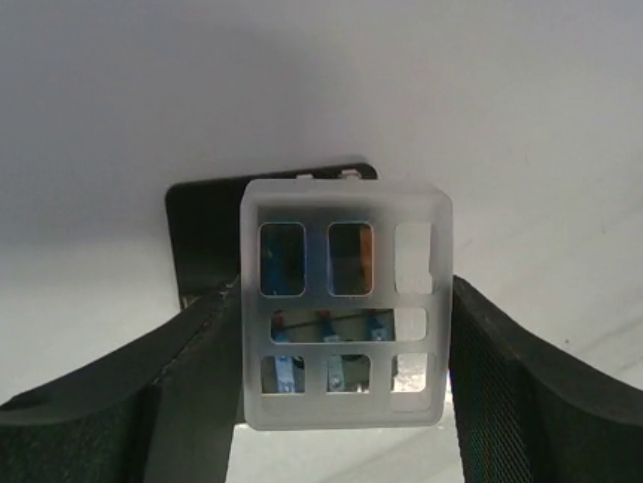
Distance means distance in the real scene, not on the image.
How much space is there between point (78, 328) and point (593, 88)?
0.663 ft

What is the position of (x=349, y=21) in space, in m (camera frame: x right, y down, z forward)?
(0.009, -0.074, 0.192)

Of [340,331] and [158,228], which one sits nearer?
[340,331]

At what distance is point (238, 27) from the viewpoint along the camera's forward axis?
18.7cm

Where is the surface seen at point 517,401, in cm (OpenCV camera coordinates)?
(2.8, 2.3, 8.3)

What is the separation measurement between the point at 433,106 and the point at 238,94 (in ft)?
0.22

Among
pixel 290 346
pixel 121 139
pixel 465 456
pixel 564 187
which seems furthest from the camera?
pixel 564 187

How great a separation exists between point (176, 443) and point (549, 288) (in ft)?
0.57

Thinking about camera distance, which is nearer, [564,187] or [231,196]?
[231,196]

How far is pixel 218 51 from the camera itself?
0.19 m

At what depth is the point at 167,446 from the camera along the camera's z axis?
87 millimetres

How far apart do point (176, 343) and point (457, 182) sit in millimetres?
137

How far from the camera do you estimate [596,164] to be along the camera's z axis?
216 millimetres

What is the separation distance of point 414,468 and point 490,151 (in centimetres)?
12.6

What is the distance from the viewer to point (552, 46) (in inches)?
8.04

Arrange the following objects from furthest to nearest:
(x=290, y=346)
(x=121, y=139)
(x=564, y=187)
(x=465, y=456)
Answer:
(x=564, y=187), (x=121, y=139), (x=290, y=346), (x=465, y=456)

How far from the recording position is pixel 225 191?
195 millimetres

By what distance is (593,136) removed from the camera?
0.21m

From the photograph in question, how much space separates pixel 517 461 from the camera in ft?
0.28

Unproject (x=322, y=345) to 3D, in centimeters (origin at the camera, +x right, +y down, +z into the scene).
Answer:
(0.0, 2.5, 14.6)

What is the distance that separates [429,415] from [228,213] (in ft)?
0.30

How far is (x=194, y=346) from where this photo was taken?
0.331 ft
